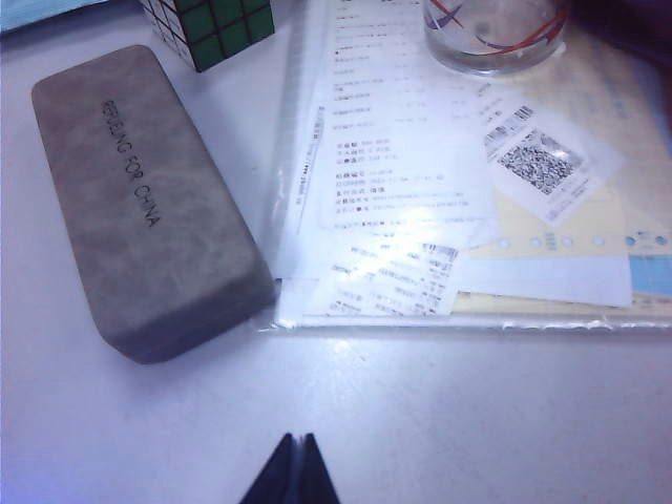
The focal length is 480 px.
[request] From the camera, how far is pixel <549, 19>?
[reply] 231 mm
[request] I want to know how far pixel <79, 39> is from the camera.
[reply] 304 mm
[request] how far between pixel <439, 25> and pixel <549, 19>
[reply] 52 mm
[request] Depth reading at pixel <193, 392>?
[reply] 189 mm
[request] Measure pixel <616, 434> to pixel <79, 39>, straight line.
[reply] 358 mm
